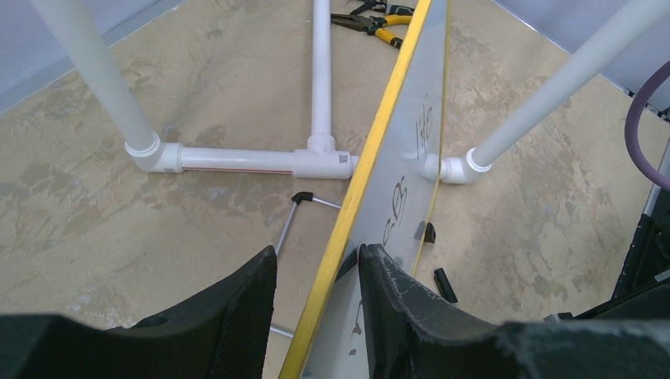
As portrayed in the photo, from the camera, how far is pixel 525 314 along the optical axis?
0.413m

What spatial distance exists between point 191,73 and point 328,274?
0.429 m

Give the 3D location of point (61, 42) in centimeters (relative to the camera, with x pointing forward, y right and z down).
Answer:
(23.9, -18.1, -9.8)

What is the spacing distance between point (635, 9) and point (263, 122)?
36.9 cm

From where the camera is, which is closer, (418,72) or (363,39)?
(418,72)

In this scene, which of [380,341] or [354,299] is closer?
[380,341]

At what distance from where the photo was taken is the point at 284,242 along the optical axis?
402 mm

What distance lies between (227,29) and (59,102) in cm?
22.7

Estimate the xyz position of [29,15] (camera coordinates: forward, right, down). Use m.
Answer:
(0.404, -0.341, -0.195)

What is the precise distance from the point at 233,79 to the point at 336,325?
408 mm

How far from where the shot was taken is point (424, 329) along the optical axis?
0.214 ft

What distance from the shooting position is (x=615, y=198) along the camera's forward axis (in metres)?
0.501

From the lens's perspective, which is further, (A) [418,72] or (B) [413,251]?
(B) [413,251]

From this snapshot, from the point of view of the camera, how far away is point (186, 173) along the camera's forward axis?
413 mm

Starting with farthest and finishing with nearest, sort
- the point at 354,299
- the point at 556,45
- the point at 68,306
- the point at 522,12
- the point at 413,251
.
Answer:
the point at 522,12 > the point at 556,45 > the point at 68,306 > the point at 413,251 > the point at 354,299

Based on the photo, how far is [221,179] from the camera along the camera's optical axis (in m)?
0.417

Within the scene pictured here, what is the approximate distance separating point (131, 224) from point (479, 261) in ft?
1.314

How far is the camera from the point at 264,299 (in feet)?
0.350

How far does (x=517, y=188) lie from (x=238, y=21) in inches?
18.00

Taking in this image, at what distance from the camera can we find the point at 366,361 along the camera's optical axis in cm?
19.6

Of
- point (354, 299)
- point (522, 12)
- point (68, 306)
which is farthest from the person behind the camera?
point (522, 12)

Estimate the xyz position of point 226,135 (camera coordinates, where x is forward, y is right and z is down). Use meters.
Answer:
(0.440, -0.133, -0.066)

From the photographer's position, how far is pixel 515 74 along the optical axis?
562mm
